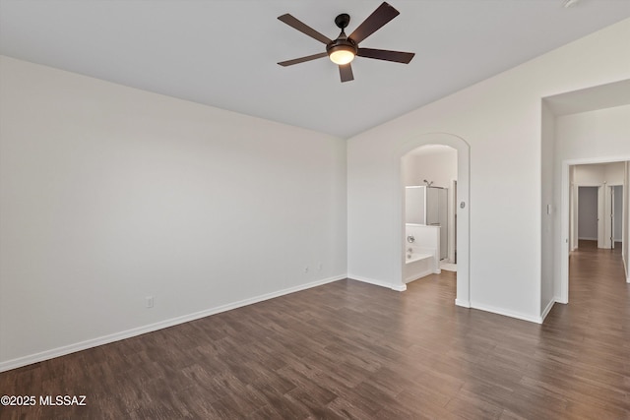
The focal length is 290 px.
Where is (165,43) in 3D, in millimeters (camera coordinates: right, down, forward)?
(-1409, -1572, 2729)

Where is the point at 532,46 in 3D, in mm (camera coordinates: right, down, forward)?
(2580, -1942, 3432)

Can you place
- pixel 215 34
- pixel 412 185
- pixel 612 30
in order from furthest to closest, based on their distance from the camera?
1. pixel 412 185
2. pixel 612 30
3. pixel 215 34

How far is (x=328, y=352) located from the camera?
9.93 feet

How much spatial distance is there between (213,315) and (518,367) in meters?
3.63

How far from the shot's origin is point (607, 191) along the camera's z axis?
916 centimetres

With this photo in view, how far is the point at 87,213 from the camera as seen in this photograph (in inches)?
125

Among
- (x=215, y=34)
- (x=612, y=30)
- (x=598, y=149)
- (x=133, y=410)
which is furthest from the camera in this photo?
(x=598, y=149)

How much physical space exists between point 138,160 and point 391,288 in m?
4.43

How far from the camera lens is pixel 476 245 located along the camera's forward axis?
426 centimetres

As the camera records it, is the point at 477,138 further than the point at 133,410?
Yes

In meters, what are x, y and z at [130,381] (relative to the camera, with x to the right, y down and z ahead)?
(-1.65, 1.53, 2.59)

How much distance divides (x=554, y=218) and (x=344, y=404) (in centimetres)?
432

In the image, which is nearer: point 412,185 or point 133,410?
point 133,410

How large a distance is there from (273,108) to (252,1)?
203cm

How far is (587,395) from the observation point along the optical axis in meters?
2.28

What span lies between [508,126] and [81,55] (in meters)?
5.05

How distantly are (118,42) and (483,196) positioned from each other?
4716 mm

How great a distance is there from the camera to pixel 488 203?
13.6 feet

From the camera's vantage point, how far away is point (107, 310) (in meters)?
3.30

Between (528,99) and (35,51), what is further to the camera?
(528,99)

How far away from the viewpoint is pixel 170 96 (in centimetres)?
374

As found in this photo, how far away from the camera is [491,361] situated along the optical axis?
110 inches
